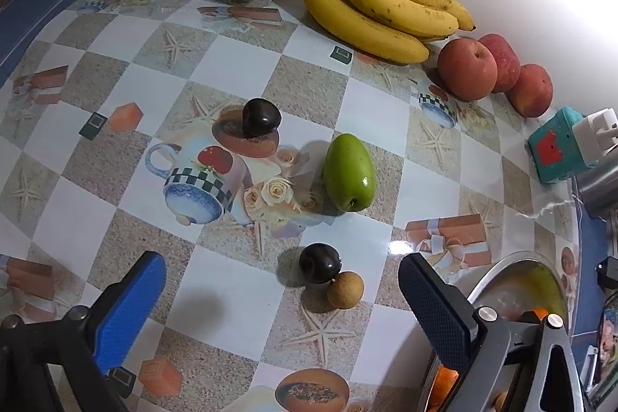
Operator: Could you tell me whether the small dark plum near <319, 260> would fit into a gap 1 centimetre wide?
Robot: no
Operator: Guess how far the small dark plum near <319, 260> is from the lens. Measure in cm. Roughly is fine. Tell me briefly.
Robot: About 17 centimetres from the camera.
